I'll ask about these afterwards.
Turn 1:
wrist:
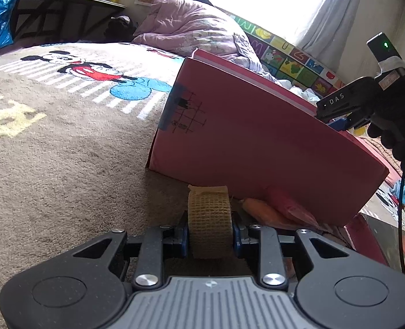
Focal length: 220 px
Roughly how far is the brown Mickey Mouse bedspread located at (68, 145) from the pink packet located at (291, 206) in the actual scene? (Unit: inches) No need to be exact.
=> 8 inches
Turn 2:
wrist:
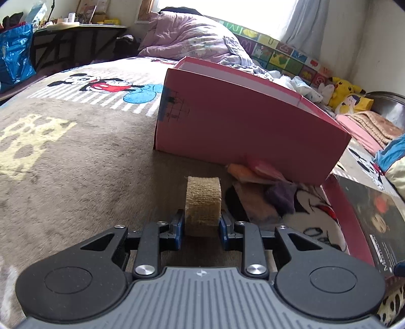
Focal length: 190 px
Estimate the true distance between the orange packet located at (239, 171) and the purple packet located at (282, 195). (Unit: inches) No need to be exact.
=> 2 inches
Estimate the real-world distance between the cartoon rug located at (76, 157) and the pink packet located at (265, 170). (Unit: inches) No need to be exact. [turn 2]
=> 9 inches
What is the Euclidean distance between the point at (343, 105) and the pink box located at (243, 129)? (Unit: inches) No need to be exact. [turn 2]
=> 67 inches
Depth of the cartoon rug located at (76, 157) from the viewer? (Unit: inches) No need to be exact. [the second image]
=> 7 inches
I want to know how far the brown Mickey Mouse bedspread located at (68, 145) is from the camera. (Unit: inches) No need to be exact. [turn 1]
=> 7 inches
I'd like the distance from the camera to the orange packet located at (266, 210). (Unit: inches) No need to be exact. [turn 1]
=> 7 inches
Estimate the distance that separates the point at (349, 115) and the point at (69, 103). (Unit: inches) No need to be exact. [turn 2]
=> 58 inches
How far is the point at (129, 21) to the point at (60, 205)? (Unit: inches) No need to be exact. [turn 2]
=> 76 inches
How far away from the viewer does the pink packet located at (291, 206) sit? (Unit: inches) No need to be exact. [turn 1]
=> 7 inches
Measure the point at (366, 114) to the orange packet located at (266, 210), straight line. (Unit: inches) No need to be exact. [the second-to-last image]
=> 8 inches
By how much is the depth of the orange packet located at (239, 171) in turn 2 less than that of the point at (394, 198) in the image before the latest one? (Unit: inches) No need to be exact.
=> 15 inches
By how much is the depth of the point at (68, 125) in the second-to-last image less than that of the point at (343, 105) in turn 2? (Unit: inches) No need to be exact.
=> 42 inches
